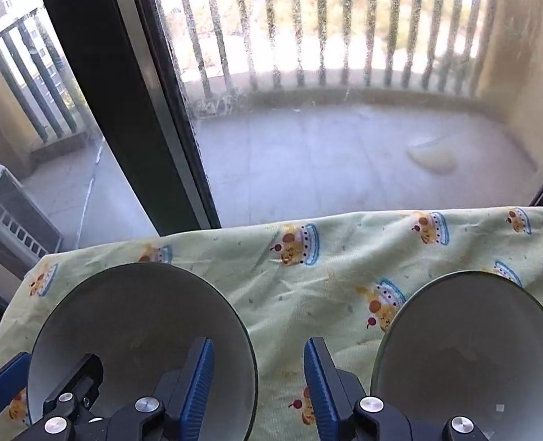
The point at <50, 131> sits 176.4 cm from the camera.
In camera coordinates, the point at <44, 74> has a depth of 141.8 cm.
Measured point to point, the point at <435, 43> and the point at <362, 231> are 30.4 cm apart.
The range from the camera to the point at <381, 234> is 23.6 cm.
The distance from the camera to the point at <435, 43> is 32.2 cm.
